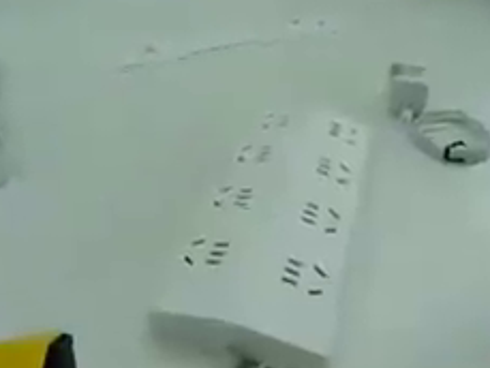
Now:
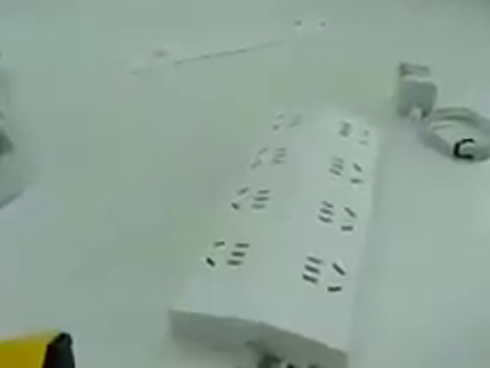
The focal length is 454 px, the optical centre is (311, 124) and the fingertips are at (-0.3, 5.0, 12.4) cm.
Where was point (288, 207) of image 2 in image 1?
[273, 207]
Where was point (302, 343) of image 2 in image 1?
[282, 347]
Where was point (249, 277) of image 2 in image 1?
[228, 277]
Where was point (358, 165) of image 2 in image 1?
[345, 166]
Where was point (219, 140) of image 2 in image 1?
[206, 137]
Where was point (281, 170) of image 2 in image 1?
[265, 168]
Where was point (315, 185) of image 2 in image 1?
[301, 185]
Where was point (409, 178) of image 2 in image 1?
[398, 180]
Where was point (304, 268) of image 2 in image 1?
[284, 270]
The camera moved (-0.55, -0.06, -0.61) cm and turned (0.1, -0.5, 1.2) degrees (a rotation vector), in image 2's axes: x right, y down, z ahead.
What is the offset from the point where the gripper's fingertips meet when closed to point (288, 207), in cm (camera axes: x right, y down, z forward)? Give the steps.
Same point in image 1: (273, 207)
Lens distortion: small
With the camera's turn undone = (273, 207) rotated by (-0.1, 0.5, -1.2) degrees = (279, 208)
Shift in x = 279 - 288 = -9 px, too small to triangulate
Depth by eye ≈ 26.1 cm
Right of the camera = (x - centre x) × depth / focal length = (288 - 311) × 26.1 / 454 = -1.3 cm
Down from the camera = (y - centre y) × depth / focal length = (207 - 124) × 26.1 / 454 = 4.8 cm
Offset = (right, down, depth) - fingertips = (-1.3, 4.8, 26.1) - (-0.3, 5.0, 12.4) = (-1.0, -0.2, 13.7) cm
Between the fingers? no
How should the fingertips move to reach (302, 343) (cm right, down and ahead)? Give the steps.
Same point in image 1: (282, 347)
Lens distortion: too large to triangulate
Depth by eye ≈ 19.5 cm
Right of the camera ≈ -0.4 cm
Down from the camera ≈ 10.2 cm
Offset = (right, down, depth) - fingertips = (-0.4, 10.2, 19.5) - (-0.3, 5.0, 12.4) = (-0.1, 5.2, 7.1) cm
Between the fingers? no
